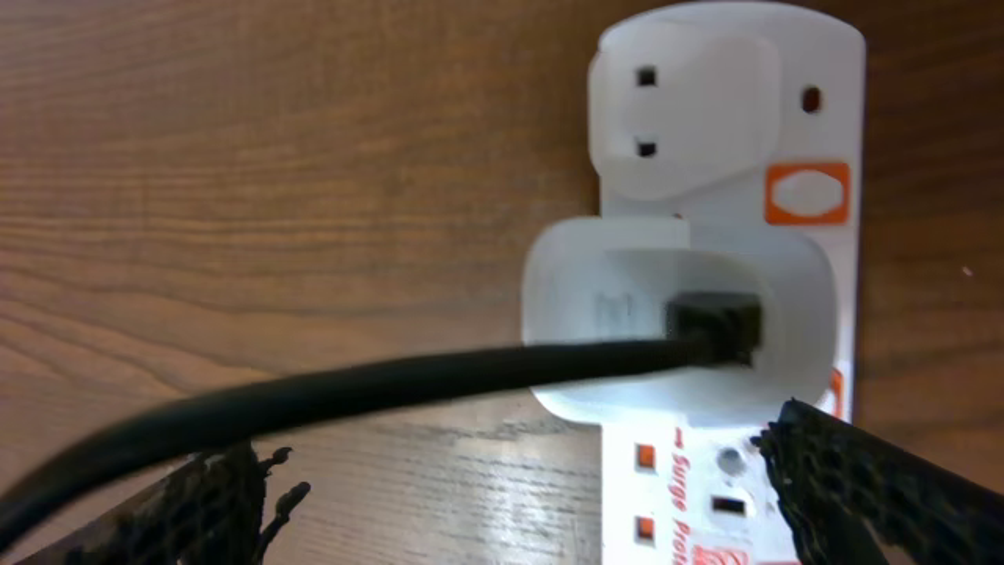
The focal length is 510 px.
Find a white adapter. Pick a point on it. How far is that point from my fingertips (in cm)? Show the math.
Where the fingertips would meet: pixel (496, 467), depth ≈ 9.5 cm
White adapter: pixel (727, 79), depth ≈ 12.9 cm
Forward = object depth − fingertip depth = 12.9 − 9.5 = 3.4 cm
Right of the fingertips ≈ 5.9 cm
Down from the fingertips ≈ -8.6 cm
Total distance = √(forward² + right² + down²) = √(3.4² + 5.9² + (-8.6)²) = 11.0 cm
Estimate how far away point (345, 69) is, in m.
0.202
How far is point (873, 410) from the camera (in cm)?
15.0
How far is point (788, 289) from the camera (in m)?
0.103
